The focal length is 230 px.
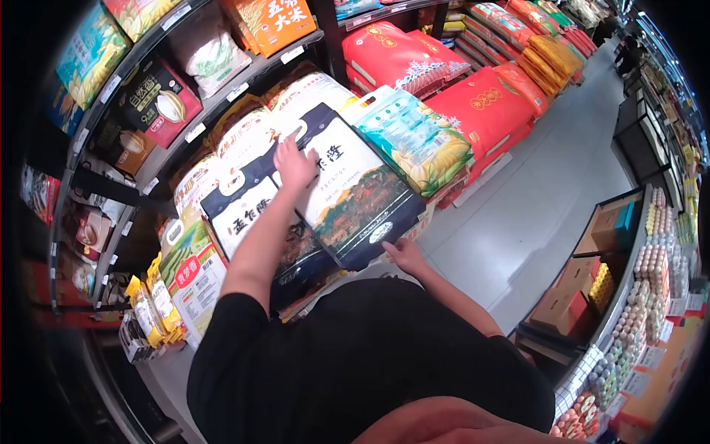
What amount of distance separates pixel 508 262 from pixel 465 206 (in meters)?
0.575

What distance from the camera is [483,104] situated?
2.750ft

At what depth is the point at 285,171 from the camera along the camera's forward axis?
51.9cm

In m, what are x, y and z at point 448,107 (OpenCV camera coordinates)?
(0.351, -0.511, 0.866)

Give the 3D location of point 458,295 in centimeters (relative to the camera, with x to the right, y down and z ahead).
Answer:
(21.0, 16.8, 48.7)

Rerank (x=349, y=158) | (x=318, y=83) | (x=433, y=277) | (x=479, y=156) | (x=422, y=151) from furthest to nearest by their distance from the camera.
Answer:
(x=318, y=83) → (x=479, y=156) → (x=422, y=151) → (x=349, y=158) → (x=433, y=277)

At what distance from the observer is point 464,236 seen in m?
1.614

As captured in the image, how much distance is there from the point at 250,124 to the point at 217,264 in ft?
2.444

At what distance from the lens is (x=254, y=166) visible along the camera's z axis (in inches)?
26.75

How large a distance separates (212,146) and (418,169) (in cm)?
108.3

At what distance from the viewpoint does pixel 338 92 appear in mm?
1004

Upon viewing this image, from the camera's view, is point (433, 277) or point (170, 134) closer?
point (433, 277)

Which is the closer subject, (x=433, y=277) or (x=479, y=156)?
(x=433, y=277)

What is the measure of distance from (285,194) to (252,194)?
0.255 meters

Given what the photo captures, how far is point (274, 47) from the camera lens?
2.185 feet

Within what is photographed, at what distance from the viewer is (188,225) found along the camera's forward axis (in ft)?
1.901

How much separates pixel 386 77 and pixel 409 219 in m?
0.669

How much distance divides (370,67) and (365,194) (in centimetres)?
67.8

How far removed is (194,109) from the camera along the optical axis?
24.31 inches

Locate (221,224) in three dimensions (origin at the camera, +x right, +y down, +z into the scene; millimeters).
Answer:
(-465, 3, 614)

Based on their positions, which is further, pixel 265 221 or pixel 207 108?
pixel 207 108

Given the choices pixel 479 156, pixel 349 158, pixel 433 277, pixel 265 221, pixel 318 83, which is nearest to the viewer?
pixel 265 221

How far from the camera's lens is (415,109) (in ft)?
2.295
